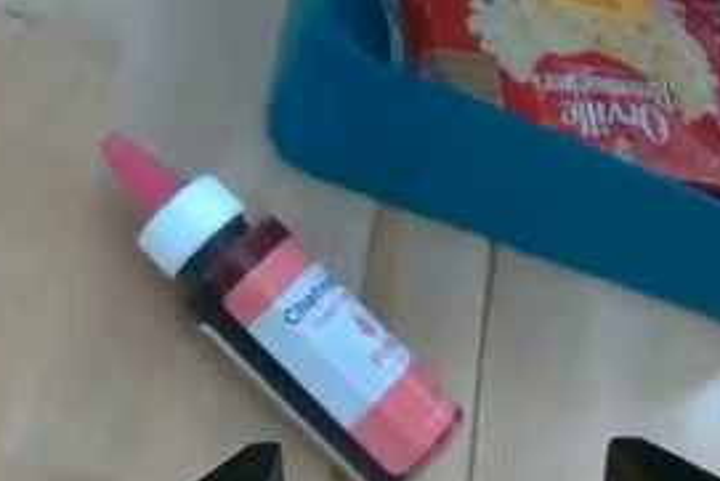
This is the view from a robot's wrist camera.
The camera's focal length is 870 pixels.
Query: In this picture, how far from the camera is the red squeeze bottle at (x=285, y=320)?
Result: ~218 mm
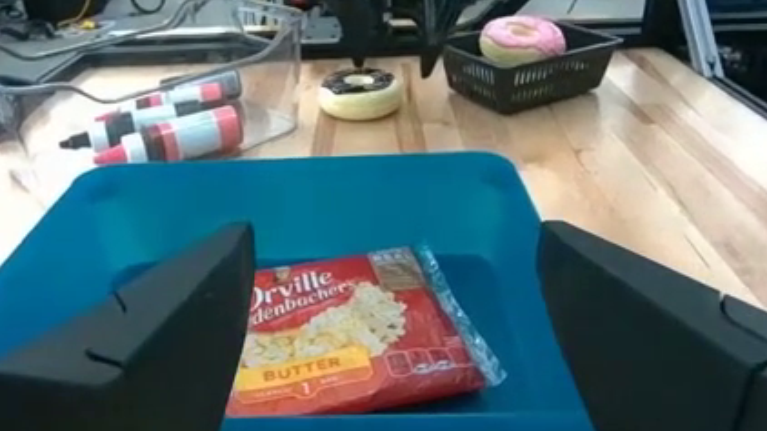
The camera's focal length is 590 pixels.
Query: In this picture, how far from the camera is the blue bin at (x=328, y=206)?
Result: ~356 mm
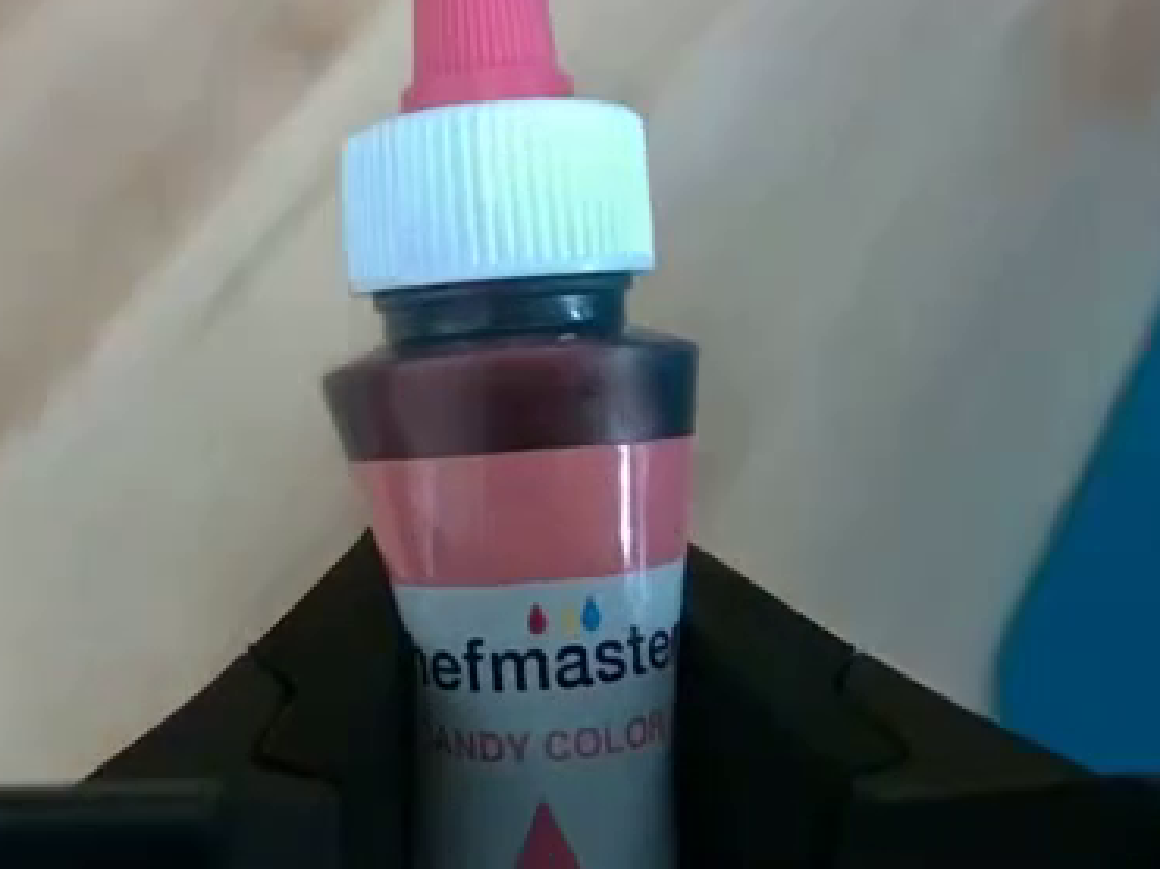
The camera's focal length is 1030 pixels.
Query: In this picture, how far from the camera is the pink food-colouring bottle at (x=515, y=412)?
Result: ~76 mm
